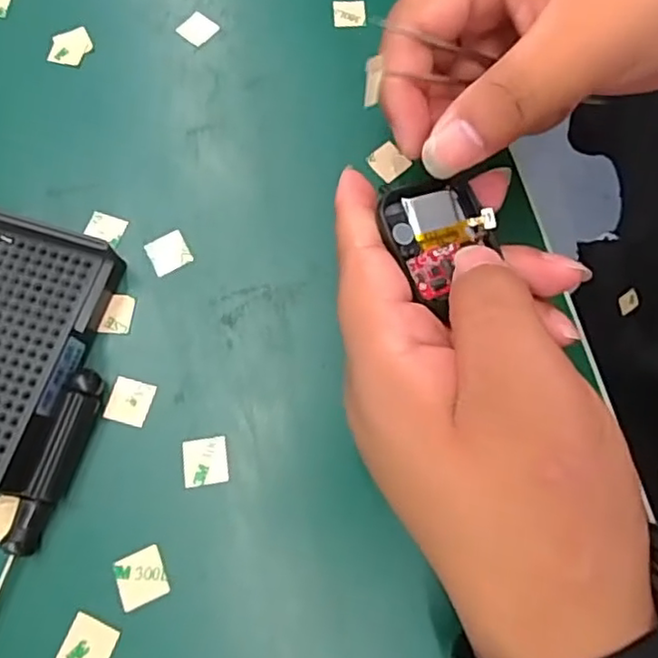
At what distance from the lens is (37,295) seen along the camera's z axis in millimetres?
236

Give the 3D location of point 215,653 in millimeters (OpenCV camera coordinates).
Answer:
(-37, 101, 226)

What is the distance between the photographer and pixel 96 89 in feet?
0.895

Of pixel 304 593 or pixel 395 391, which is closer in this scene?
pixel 395 391

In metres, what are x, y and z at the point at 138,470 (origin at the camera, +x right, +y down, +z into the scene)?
(-0.067, 0.048, 0.236)

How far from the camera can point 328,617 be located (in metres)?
0.231

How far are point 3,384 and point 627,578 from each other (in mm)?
199

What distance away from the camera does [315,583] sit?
23.3 centimetres

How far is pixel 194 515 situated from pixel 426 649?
0.088 metres

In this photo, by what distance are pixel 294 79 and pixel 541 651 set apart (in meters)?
0.231

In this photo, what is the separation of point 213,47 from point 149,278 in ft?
0.381

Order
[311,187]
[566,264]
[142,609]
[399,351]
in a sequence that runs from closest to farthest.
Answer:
[399,351], [566,264], [142,609], [311,187]

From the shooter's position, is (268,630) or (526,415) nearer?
(526,415)

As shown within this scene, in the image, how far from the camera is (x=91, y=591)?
0.228 meters

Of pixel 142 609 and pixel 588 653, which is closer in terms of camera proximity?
pixel 588 653

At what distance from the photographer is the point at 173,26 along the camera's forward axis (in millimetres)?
283

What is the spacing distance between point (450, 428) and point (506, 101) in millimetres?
101

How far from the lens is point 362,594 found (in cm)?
23.3

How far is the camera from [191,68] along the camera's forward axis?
0.909ft

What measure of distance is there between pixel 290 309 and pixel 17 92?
0.525 feet

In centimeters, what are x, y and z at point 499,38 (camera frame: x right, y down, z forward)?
(6.3, -10.6, 21.8)

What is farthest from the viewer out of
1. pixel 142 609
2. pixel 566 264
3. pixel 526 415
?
pixel 142 609

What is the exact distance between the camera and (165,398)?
0.244 meters
